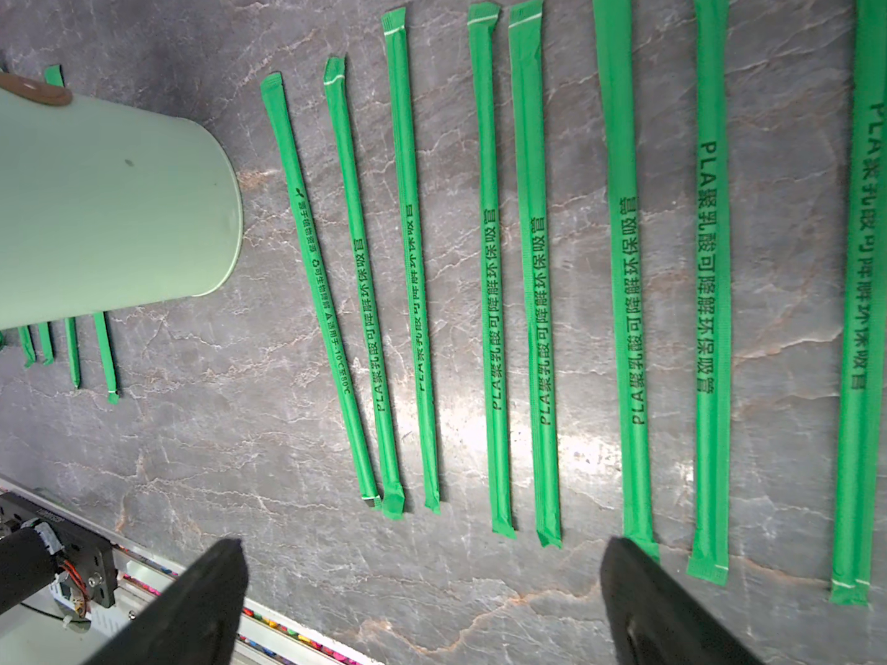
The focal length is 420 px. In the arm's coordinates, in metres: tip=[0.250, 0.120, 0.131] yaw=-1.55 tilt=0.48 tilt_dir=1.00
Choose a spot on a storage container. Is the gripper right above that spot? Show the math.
Storage container: at (33, 211)
Going straight down, the gripper lands at: (520, 391)
Error right in the picture ≈ -0.175 m
Error up in the picture ≈ 0.078 m
Picture right, in the arm's axes = (cos(yaw), sin(yaw)) = (cos(-1.55), sin(-1.55)) = (0.021, -1.000)
Picture up, in the arm's axes = (-sin(yaw), cos(yaw)) = (1.000, 0.021)
Move = error right × picture right + error up × picture up = -0.175 × (0.021, -1.000) + 0.078 × (1.000, 0.021) = (0.074, 0.177) m
New position = tip + move = (0.250, 0.120) + (0.074, 0.177) = (0.324, 0.297) m
Distance to move = √(0.074² + 0.177²) = 0.192 m
Lined up (within 0.02 m)? 0.192 ≥ 0.02, so no
